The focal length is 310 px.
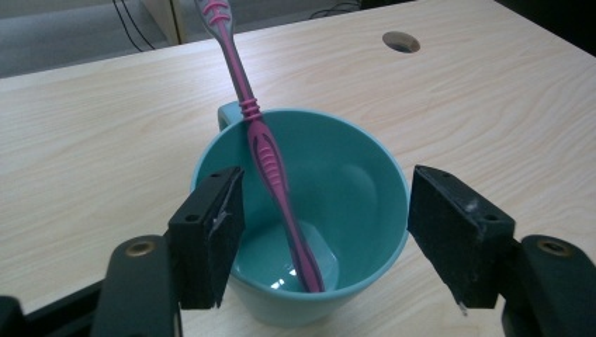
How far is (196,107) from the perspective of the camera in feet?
0.917

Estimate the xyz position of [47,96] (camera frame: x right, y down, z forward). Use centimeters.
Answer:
(-22.2, -6.4, 26.8)

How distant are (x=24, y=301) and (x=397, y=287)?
0.224m

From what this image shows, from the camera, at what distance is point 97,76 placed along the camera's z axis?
0.953 ft

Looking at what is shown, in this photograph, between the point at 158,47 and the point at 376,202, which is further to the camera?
the point at 158,47

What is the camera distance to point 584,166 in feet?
0.945

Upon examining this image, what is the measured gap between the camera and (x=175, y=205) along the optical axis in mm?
220

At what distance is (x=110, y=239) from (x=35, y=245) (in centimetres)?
4.4

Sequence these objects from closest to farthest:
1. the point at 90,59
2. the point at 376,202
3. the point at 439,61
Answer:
the point at 376,202 < the point at 439,61 < the point at 90,59

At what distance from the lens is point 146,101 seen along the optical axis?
278 mm

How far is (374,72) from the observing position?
34.3 cm

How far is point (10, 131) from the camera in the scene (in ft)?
0.793

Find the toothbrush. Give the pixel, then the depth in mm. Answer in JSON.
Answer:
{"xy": [271, 149], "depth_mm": 141}

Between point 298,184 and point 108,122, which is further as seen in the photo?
point 108,122

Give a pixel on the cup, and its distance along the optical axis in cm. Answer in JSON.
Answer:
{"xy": [352, 169], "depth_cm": 15.8}

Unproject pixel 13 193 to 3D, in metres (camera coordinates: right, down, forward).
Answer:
(-0.199, 0.017, 0.212)

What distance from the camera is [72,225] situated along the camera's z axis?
0.203 m

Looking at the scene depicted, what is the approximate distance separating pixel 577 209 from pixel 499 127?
0.099 metres

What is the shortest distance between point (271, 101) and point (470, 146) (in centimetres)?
19.3
